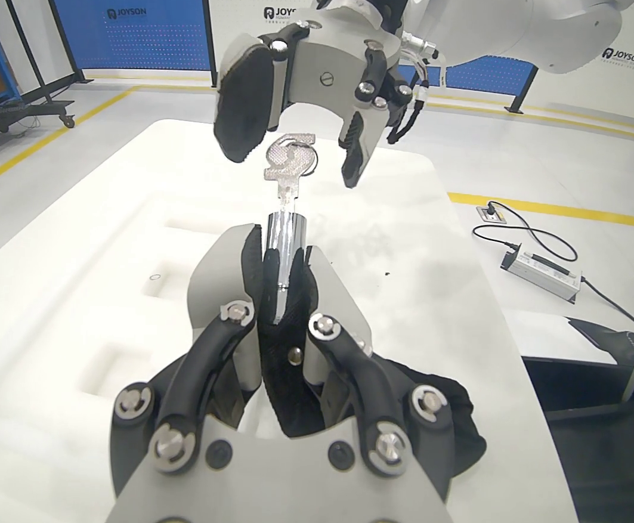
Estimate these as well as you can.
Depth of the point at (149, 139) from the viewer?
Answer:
51.2 centimeters
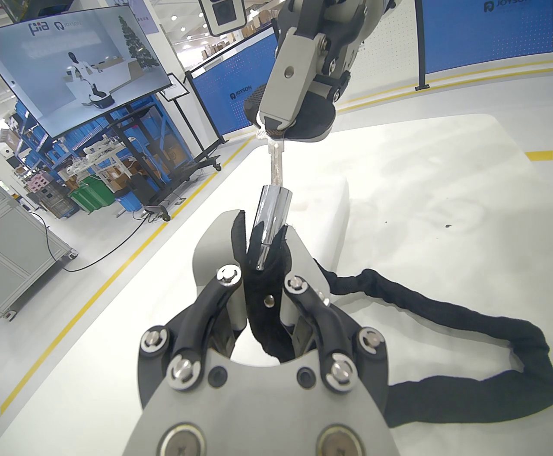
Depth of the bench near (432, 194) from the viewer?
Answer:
28.6 centimeters
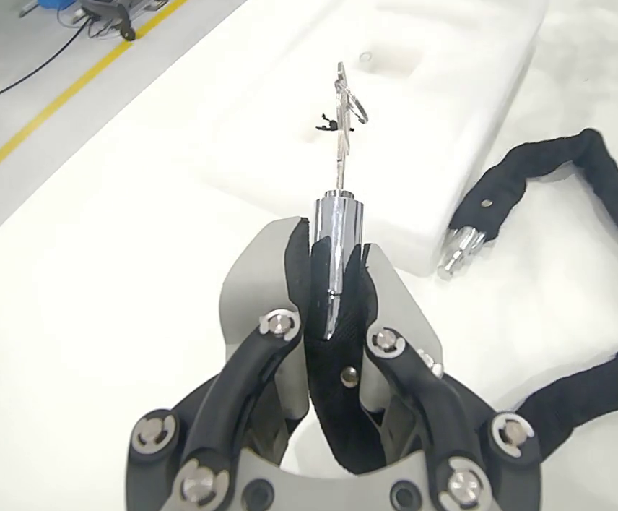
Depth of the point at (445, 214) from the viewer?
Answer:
19.8 centimeters
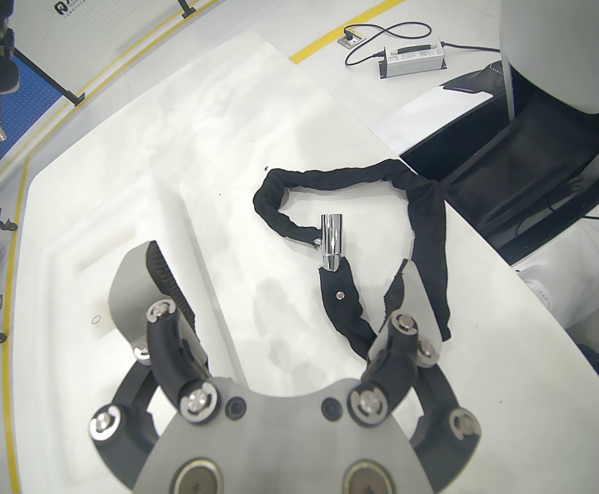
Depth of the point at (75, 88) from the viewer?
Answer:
205.7 centimeters
